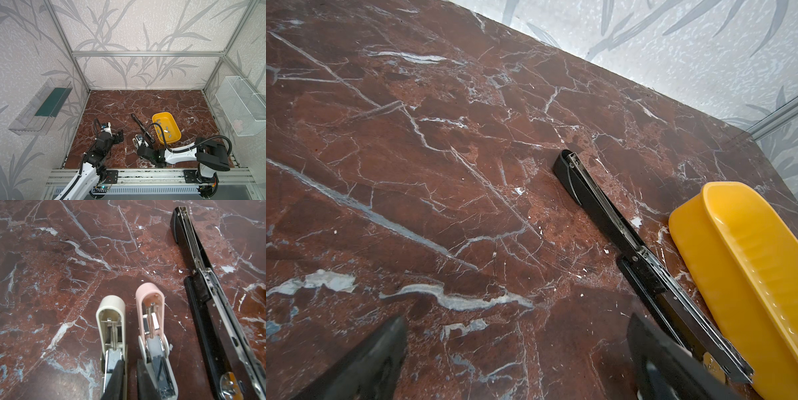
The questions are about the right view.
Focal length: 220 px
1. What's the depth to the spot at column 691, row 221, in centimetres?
roughly 30.3cm
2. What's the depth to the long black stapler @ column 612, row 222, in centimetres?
roughly 26.5cm
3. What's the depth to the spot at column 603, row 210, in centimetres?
roughly 26.7cm
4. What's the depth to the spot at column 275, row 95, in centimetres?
roughly 19.7cm
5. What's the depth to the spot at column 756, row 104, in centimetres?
roughly 68.2cm
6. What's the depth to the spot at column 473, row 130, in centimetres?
roughly 27.9cm
